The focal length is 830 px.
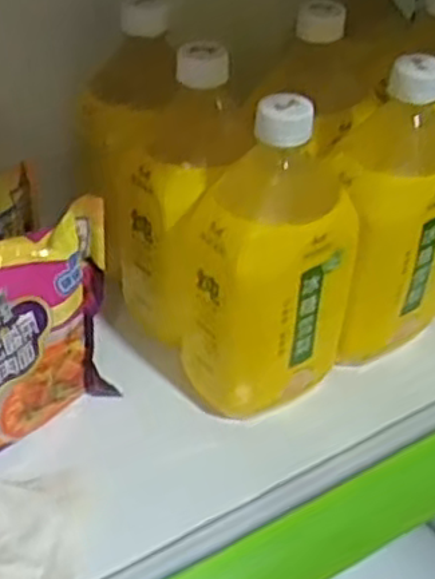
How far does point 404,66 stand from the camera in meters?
0.50

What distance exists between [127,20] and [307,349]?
0.798ft

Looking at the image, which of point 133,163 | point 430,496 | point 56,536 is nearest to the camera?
point 56,536

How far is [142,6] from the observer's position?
1.829 feet

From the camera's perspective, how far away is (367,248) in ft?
1.67

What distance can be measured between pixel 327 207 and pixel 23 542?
25.7cm

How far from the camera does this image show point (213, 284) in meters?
0.49

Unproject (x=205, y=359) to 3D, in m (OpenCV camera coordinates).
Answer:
(-0.008, 0.045, 0.527)

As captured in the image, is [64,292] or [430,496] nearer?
[64,292]

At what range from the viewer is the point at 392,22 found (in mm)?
664

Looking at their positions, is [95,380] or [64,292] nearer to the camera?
[64,292]

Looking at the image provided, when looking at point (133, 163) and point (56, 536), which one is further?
point (133, 163)

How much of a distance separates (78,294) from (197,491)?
234mm

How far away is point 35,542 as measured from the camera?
1.513ft

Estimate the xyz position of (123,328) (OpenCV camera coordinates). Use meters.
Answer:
(-0.069, 0.029, 0.610)

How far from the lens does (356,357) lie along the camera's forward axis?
578 millimetres

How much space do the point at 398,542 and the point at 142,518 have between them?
14.03 inches

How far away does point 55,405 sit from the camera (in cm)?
53.2

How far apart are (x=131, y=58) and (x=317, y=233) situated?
0.641 feet

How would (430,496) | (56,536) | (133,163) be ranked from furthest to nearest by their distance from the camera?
(430,496) > (133,163) > (56,536)

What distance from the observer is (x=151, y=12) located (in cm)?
55.9

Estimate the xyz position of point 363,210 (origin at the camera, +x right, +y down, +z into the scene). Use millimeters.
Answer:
(85, -45, 504)

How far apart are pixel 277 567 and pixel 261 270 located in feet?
2.13
